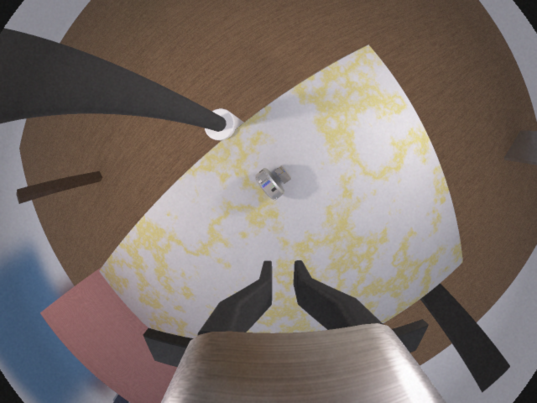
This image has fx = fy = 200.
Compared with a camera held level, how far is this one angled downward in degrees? 75
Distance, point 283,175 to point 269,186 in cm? 5
